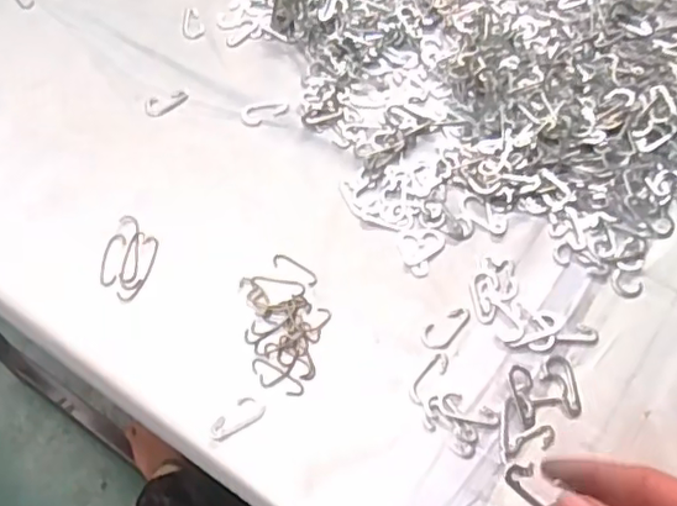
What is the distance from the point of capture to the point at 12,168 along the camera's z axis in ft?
1.675

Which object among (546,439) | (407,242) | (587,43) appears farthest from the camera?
(587,43)

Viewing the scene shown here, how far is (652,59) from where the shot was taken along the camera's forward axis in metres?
0.570

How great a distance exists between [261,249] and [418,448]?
167 mm

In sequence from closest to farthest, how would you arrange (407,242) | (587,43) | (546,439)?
(546,439) < (407,242) < (587,43)

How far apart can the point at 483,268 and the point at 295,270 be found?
0.125m

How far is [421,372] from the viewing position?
16.82 inches

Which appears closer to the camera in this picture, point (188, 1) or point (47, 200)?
point (47, 200)

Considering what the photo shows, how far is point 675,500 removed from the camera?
1.006 ft

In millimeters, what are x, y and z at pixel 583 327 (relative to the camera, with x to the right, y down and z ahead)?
(153, 47, 447)

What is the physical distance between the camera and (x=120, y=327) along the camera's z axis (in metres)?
0.437

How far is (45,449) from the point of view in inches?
47.21

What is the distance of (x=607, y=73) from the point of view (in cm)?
55.1

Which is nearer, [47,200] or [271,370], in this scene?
[271,370]

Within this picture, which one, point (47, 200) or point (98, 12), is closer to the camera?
point (47, 200)

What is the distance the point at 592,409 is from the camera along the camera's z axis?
42.0cm

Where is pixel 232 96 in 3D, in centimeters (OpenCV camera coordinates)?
(-8.6, -12.6, 54.6)

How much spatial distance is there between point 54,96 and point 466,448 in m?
0.418

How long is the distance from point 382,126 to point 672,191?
8.25 inches

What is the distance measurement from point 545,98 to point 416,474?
0.289 m

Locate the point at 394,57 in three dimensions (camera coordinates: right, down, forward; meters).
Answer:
(0.046, -0.162, 0.572)

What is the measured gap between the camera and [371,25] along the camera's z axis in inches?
22.62

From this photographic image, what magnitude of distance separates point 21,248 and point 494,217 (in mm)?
333
